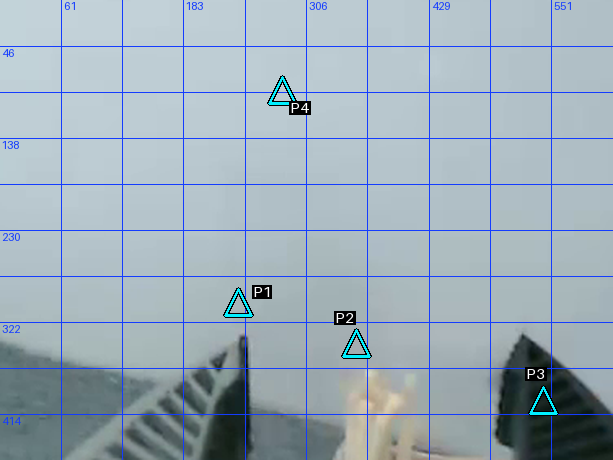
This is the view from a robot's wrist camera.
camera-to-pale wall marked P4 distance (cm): 34.2
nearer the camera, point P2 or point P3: point P3
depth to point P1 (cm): 41.7
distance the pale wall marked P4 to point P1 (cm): 13.3
